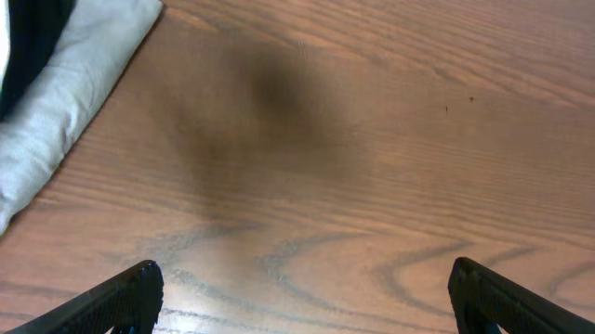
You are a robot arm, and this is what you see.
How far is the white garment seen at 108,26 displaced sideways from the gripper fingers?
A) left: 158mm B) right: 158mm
A
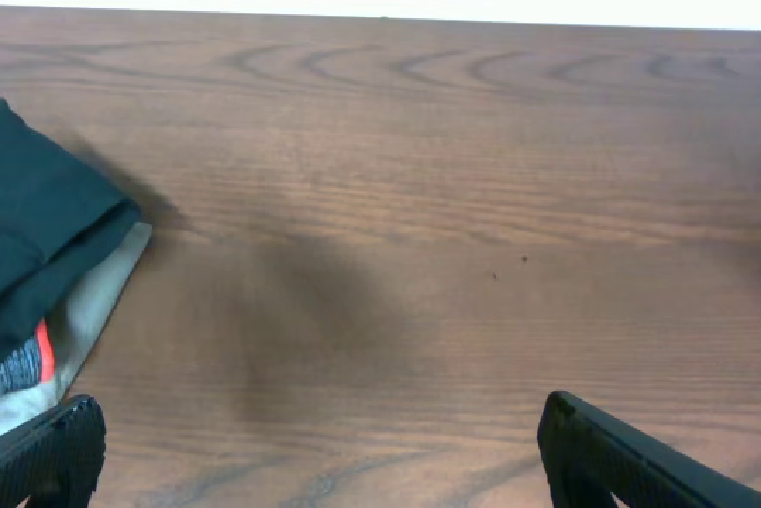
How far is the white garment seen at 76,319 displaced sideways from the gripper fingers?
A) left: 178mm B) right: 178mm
A
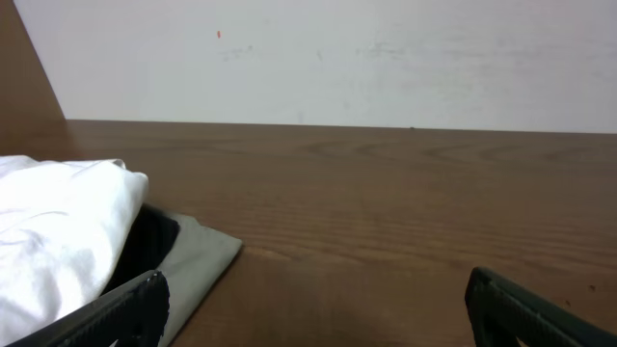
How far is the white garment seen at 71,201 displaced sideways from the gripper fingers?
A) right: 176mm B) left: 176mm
B
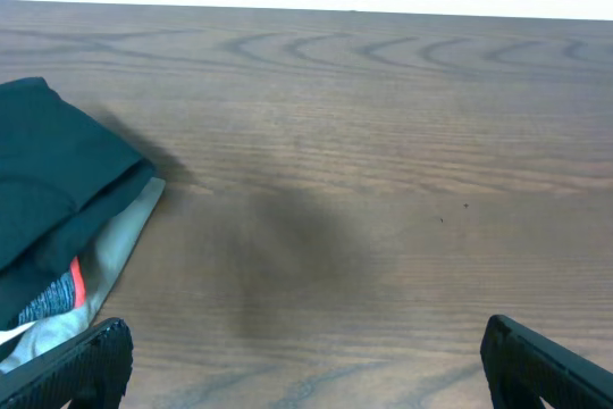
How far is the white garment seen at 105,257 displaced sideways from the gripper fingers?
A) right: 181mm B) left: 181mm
B
